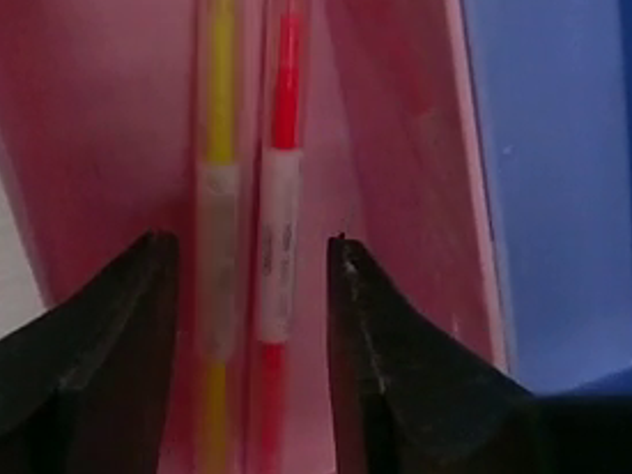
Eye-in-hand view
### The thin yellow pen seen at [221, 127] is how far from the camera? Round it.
Approximately 0.20 m.

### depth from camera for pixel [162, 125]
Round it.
Approximately 0.20 m.

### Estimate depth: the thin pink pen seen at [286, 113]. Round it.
Approximately 0.20 m.

